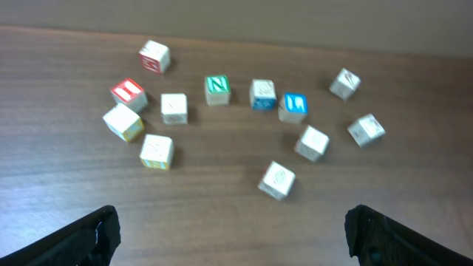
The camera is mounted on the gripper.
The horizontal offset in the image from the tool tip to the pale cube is five centimetres right.
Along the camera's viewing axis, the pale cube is twenty-eight centimetres out.
